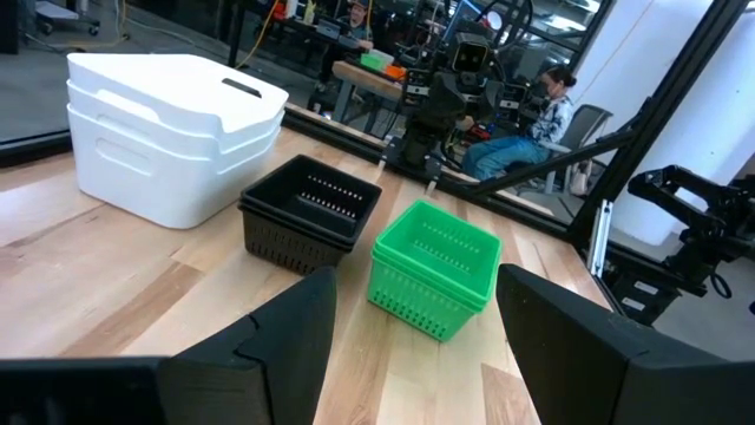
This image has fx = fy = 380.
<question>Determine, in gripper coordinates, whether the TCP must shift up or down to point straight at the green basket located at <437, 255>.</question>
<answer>Down.</answer>
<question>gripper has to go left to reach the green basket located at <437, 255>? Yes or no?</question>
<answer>No.</answer>
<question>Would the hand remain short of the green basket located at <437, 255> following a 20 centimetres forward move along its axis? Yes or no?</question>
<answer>Yes.</answer>
